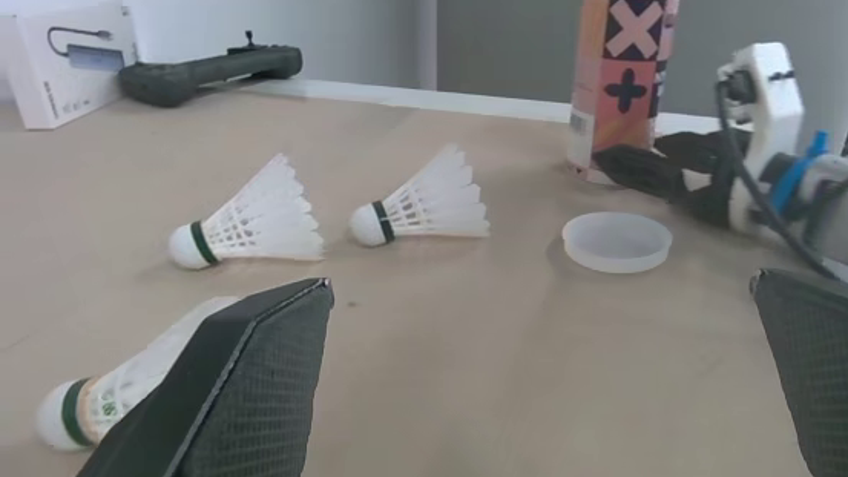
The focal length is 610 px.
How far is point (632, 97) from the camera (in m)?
0.43
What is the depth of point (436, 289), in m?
0.32
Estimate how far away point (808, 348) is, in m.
0.08
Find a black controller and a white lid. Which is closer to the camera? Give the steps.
Black controller: at (164, 85), depth ≈ 59.4 cm
White lid: at (604, 241), depth ≈ 37.1 cm
Depths: 37.1 < 59.4
Closer to the camera: white lid
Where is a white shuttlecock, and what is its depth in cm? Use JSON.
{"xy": [267, 221], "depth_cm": 32.2}
